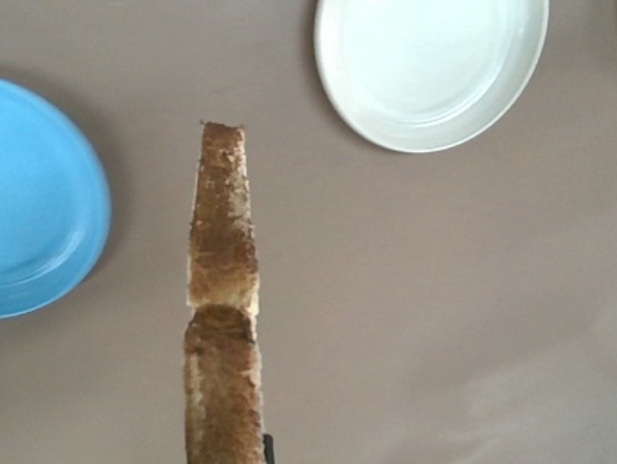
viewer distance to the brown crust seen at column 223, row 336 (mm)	125
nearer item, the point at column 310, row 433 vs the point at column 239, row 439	point at column 239, row 439
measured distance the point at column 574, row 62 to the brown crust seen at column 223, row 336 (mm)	521
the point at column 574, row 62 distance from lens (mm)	540
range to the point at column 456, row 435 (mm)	693
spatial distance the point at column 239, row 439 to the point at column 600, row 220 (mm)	601
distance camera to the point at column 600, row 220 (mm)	621
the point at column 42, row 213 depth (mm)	452
